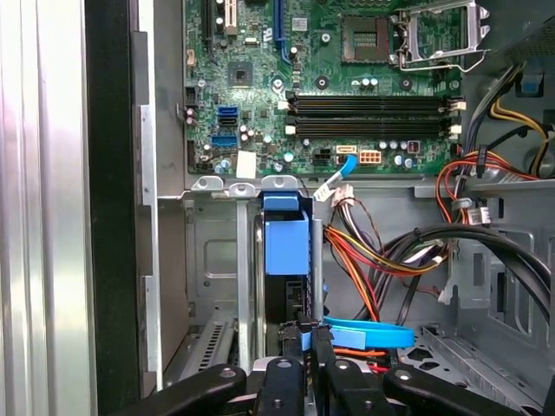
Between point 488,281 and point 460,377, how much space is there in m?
0.077

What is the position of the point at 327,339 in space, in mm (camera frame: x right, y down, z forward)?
(21, 53, 144)

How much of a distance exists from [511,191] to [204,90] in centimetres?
25.6

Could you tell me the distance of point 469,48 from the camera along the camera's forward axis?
282 millimetres

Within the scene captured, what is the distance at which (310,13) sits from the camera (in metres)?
0.301

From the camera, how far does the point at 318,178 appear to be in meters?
0.317

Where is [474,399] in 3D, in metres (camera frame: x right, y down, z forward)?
(0.055, 0.052, 0.095)

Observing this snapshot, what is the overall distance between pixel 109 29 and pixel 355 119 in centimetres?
20.9

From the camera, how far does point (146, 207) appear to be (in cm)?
15.5

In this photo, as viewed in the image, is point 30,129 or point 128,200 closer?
point 128,200

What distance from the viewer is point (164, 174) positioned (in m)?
0.246

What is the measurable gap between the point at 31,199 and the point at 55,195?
22 millimetres

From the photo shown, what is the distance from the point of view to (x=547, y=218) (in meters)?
0.212

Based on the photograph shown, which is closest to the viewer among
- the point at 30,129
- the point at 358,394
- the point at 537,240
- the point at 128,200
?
the point at 358,394

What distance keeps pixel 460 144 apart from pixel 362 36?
0.421 feet

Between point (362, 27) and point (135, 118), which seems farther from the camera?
point (362, 27)

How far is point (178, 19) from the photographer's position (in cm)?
28.4

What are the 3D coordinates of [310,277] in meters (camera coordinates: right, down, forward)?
(0.017, 0.034, 0.176)

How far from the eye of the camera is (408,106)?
30.0cm

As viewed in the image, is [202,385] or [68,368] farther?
[68,368]

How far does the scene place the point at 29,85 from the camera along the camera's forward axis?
313 mm

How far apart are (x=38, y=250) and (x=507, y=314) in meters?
0.442

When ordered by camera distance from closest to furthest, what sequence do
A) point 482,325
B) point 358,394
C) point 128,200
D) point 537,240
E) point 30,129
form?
point 358,394, point 128,200, point 537,240, point 482,325, point 30,129
